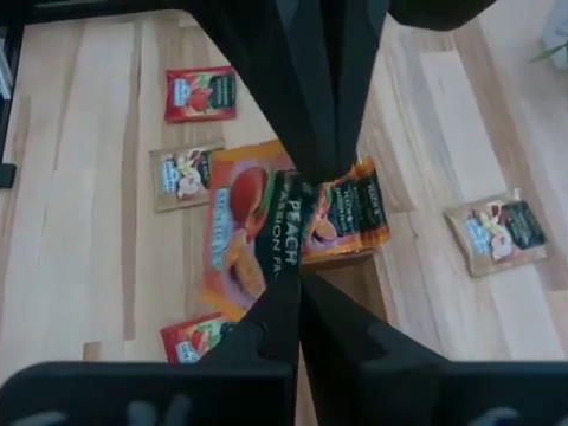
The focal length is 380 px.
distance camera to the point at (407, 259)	34.9 cm
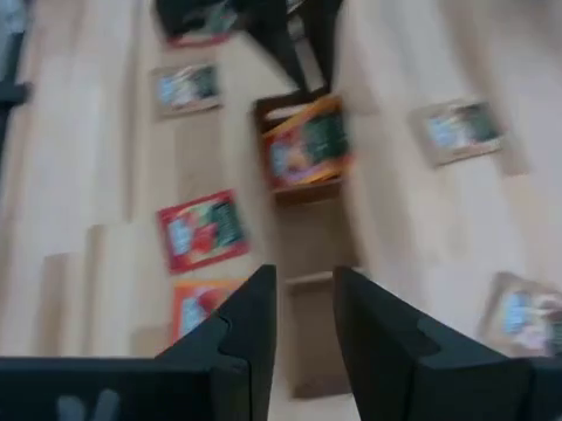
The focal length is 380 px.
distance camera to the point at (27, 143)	39.9 cm
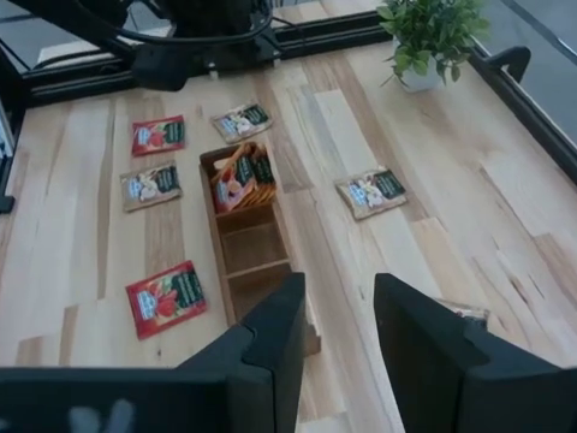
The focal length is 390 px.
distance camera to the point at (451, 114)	56.4 cm
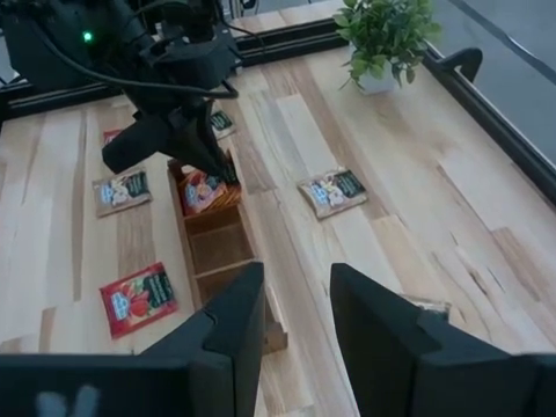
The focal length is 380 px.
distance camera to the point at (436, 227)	46.2 cm
